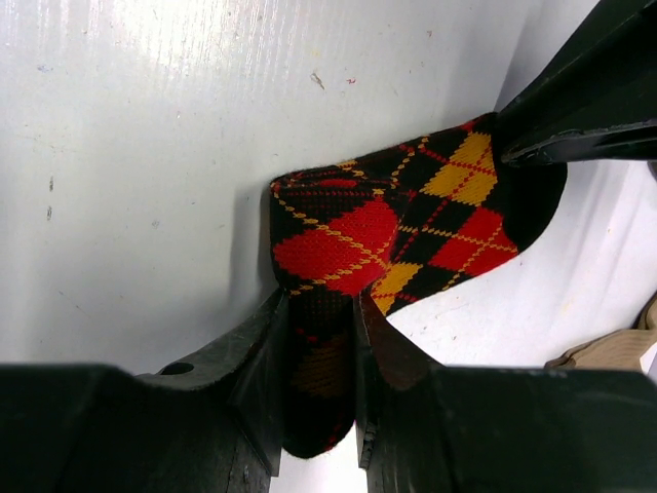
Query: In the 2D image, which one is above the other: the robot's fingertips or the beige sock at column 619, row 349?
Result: the robot's fingertips
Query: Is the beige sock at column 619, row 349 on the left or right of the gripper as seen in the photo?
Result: right
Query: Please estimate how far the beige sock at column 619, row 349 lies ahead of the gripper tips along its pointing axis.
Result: about 9.9cm
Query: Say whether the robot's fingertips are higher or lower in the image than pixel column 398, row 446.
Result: higher
